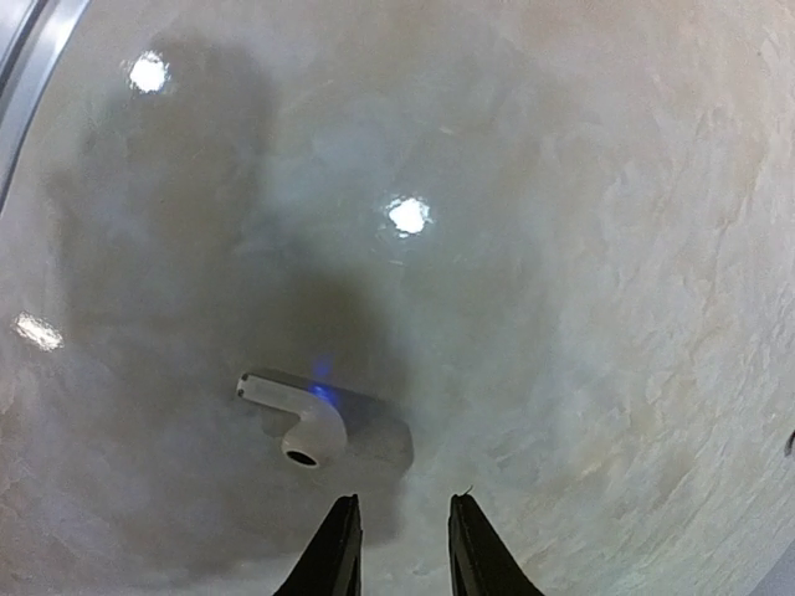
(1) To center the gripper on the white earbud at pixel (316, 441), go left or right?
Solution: Left.
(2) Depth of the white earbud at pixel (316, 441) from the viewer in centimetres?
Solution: 10.0 centimetres.
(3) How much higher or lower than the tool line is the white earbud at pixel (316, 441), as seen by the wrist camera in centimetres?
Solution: 1.2 centimetres up.
